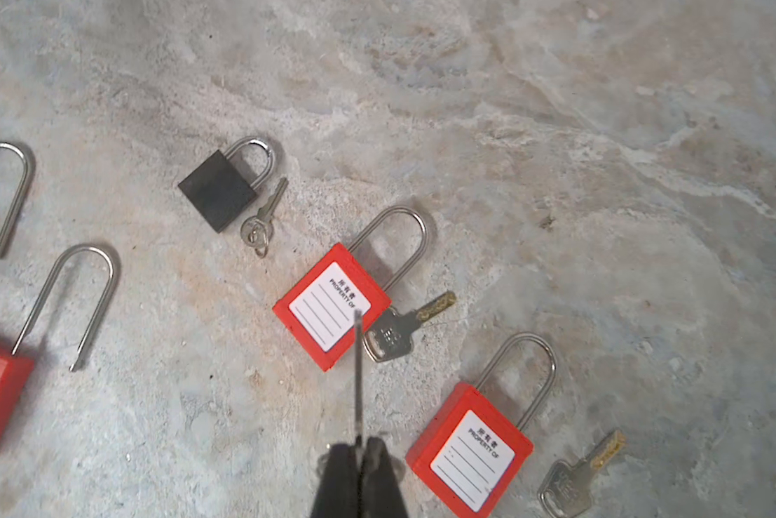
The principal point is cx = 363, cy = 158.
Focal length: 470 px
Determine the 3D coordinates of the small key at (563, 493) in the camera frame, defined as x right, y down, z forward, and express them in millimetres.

(107, 135, 232)

